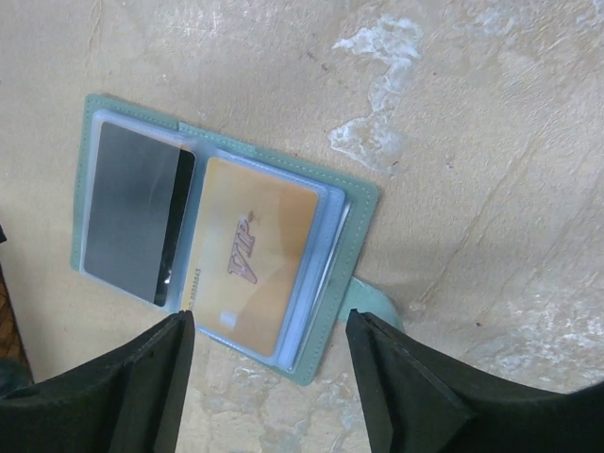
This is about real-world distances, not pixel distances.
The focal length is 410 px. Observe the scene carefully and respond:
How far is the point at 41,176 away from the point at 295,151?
166mm

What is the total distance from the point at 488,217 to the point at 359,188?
0.052m

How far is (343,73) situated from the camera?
0.171 m

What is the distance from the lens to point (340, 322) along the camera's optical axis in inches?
7.65

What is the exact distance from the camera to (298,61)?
176mm

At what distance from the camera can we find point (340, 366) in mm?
199

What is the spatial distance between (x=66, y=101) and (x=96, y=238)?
0.260 ft

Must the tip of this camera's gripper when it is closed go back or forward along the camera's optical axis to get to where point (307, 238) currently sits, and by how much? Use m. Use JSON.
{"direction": "forward", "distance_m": 0.040}

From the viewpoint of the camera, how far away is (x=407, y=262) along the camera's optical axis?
17.8 cm

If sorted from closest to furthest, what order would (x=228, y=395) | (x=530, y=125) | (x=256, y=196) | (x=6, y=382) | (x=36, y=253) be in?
(x=6, y=382) → (x=530, y=125) → (x=256, y=196) → (x=228, y=395) → (x=36, y=253)

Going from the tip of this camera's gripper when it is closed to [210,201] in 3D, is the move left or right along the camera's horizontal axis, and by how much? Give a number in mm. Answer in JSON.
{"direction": "left", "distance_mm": 32}

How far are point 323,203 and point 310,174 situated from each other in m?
0.014

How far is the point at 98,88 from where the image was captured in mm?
213

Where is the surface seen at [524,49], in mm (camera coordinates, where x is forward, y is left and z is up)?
(149, -78, 62)

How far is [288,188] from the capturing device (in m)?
0.182

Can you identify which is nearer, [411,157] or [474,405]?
[474,405]

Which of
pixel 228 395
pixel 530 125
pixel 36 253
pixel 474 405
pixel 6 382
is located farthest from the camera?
pixel 36 253

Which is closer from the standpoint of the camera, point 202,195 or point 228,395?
point 202,195

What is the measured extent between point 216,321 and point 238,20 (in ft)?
0.472

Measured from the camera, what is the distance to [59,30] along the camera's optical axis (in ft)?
0.703

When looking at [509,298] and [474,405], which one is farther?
[509,298]

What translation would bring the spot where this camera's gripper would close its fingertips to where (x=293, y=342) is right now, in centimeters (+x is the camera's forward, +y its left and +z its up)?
(5.3, -0.7, -1.9)

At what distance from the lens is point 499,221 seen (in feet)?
0.533

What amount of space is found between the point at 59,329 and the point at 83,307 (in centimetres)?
3.2

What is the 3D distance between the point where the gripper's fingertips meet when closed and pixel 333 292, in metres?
0.051

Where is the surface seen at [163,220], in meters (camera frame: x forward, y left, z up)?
(0.203, 0.070, 0.003)

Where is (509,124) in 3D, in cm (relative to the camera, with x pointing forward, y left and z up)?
(15.5, -7.6, 3.8)
